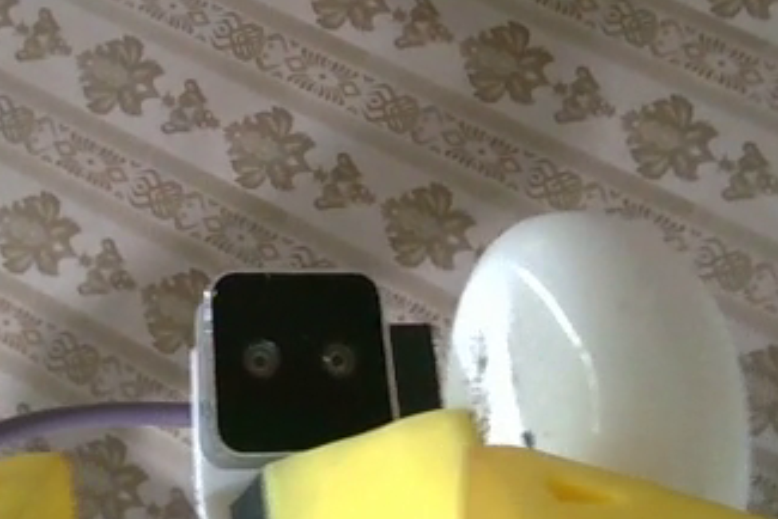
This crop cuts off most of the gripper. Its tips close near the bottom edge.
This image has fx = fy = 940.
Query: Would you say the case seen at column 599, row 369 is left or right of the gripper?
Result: Right
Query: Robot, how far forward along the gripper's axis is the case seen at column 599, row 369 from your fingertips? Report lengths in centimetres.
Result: 1.8 cm
